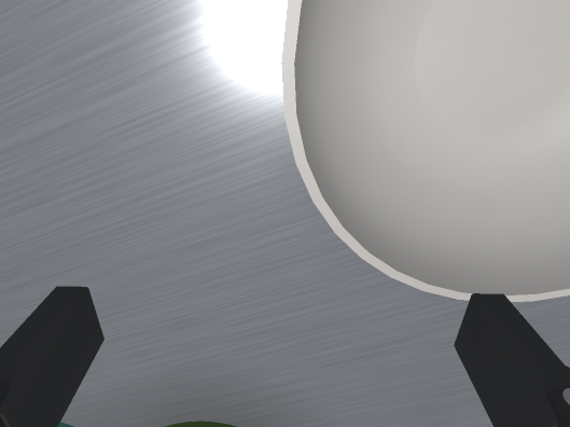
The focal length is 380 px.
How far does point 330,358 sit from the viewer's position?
209mm

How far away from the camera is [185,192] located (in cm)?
15.9

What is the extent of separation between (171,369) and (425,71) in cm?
19.3

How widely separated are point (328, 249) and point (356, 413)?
0.410 ft

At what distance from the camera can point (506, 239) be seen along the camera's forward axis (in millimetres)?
140

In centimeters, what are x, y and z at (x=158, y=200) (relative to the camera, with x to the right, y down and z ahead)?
(-5.3, -0.6, 16.0)

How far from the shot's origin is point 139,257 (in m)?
0.17

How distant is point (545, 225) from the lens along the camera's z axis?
0.457 ft

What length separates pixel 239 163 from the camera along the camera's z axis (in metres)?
0.15

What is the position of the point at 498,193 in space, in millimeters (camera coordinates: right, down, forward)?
(80, -7, 146)

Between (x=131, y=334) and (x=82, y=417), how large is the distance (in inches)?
3.46

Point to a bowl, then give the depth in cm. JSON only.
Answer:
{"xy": [463, 122], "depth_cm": 14.1}

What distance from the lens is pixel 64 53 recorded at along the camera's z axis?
5.21 inches

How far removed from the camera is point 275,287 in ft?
0.60
